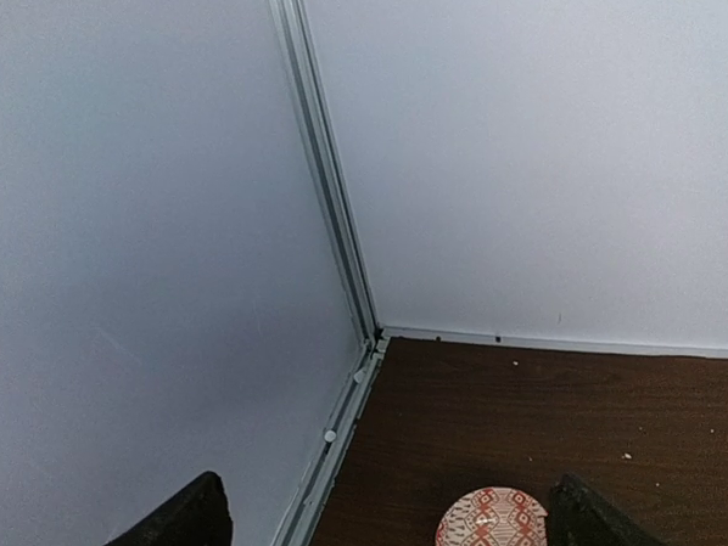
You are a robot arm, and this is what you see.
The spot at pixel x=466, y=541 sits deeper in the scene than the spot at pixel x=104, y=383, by 0.075 metres.
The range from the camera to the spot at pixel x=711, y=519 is 0.290 metres.
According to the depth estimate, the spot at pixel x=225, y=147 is 0.355 metres from the camera.
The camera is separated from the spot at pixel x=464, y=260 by 0.541 metres.
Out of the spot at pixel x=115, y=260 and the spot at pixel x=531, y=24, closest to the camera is the spot at pixel x=115, y=260.
